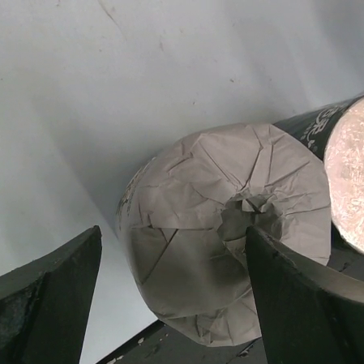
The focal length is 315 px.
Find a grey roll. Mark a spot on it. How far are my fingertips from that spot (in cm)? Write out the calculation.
Where the fingertips would meet: pixel (170, 231), depth ≈ 14.9 cm
Grey roll: pixel (190, 243), depth ≈ 13.2 cm
Ahead = object depth − fingertip depth = 13.2 − 14.9 = -1.7 cm
Right of the fingertips ≈ 0.9 cm
Down from the fingertips ≈ 0.3 cm
Total distance = √(ahead² + right² + down²) = √((-1.7)² + 0.9² + 0.3²) = 1.9 cm
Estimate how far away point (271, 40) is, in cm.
27.2
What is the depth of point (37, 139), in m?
0.223
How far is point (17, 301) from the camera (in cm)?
7.1
